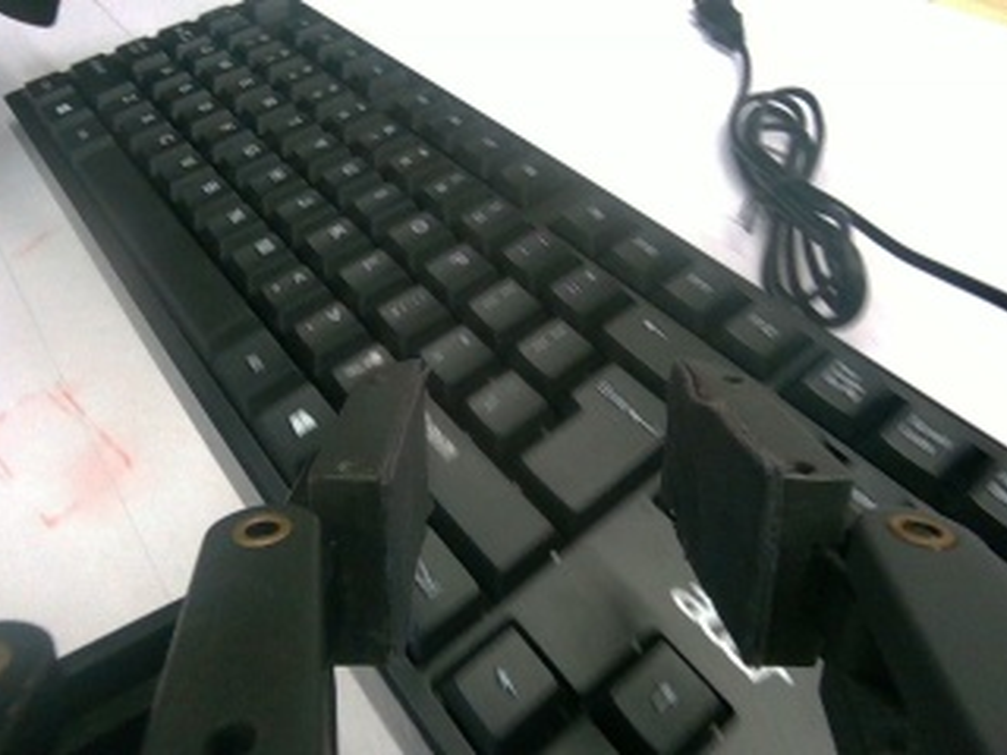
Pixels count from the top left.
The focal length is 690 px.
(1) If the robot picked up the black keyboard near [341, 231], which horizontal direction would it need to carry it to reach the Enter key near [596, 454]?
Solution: right
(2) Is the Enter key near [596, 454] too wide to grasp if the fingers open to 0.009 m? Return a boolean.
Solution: true
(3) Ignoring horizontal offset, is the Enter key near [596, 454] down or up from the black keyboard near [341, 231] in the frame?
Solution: down
